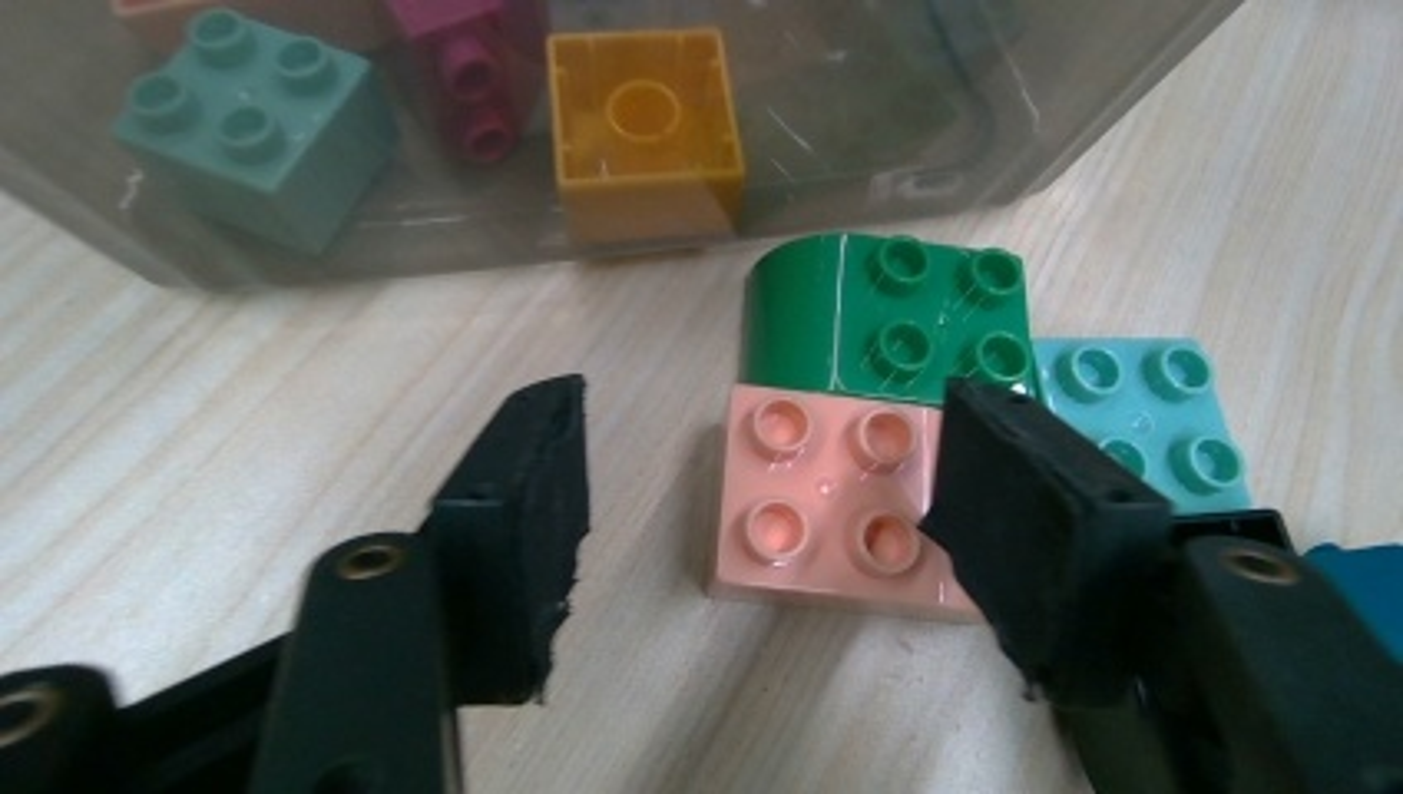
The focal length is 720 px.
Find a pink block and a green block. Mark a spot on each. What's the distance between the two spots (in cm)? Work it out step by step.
Pink block: at (832, 454), depth ~ 11.3 cm
Green block: at (885, 315), depth ~ 12.5 cm
Offset in the image plane ~ 2.6 cm
Depth offset = 12.5 - 11.3 = 1.2 cm
Total distance = sqrt(offset in the image plane**2 + depth offset**2) = sqrt(2.6**2 + 1.2**2) = 2.9 cm
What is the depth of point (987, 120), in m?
0.120
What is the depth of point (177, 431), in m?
0.126
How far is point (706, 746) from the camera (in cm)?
11.4
